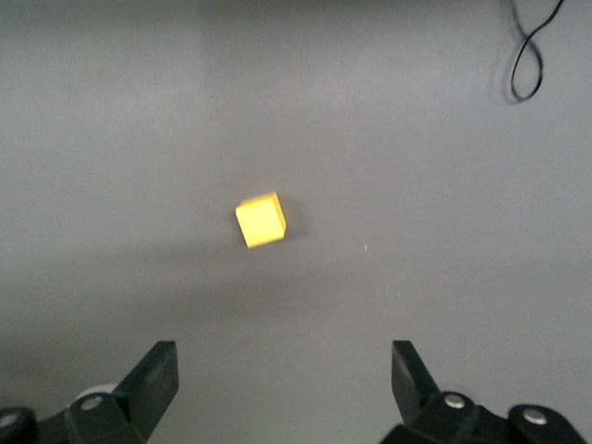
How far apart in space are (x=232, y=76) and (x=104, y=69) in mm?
165

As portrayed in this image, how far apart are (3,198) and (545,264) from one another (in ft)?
2.546

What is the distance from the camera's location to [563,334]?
0.542 metres

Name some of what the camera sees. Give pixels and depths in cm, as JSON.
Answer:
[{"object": "block", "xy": [259, 219], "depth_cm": 46.5}]

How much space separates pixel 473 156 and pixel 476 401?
0.386 metres

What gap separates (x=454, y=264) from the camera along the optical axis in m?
0.521

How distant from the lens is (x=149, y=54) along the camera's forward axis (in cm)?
46.7

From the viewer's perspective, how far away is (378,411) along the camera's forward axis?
579 mm

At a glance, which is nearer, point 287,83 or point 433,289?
point 287,83

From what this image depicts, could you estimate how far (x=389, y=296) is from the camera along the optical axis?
0.534 metres

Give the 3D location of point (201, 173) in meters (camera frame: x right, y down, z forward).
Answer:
(-0.128, -0.066, 0.500)

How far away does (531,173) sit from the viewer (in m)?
0.489

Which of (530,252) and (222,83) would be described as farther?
(530,252)

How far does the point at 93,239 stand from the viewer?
0.525 m

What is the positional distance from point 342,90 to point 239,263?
0.903 ft

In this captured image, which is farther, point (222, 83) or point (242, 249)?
point (242, 249)

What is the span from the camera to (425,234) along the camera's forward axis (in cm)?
51.2

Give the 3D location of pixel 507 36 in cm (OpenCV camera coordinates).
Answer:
(26.5, -23.3, 45.2)
